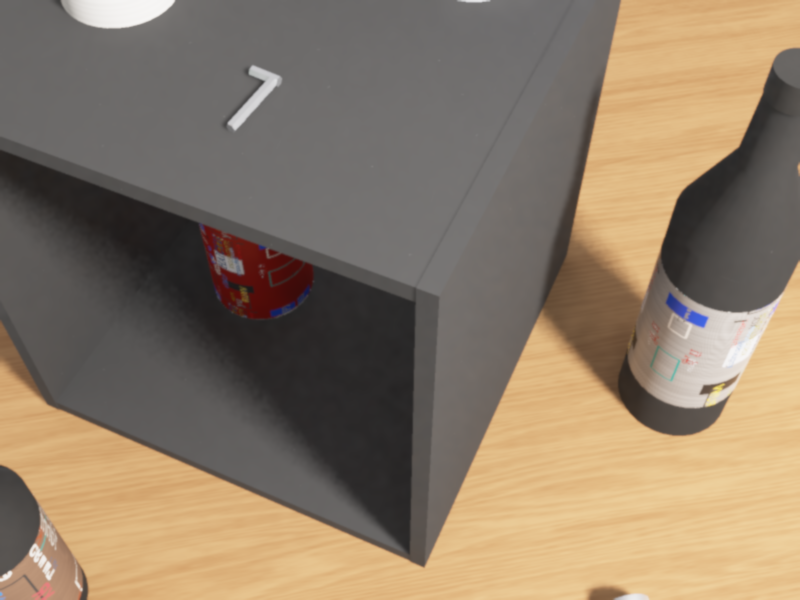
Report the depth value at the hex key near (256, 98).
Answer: ~48.6 centimetres.
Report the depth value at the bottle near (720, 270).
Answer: ~57.6 centimetres.
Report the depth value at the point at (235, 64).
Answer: ~50.6 centimetres.
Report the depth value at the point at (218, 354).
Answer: ~75.1 centimetres.
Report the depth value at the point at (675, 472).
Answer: ~70.9 centimetres.
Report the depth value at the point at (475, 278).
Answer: ~48.7 centimetres.
